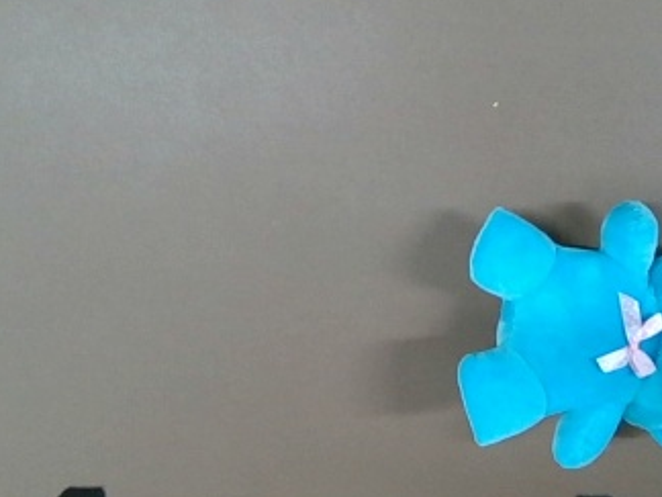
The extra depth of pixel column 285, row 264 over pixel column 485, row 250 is 0.081 m.
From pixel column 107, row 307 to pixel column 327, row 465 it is 0.195 m.
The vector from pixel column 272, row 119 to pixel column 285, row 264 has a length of 0.101 m.
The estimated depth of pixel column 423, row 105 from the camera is 0.530 m.
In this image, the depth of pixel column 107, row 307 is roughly 0.577 m.
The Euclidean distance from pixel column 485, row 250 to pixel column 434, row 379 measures 0.126 m.
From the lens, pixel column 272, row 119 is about 0.543 m away.
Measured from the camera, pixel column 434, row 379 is 0.562 m away.
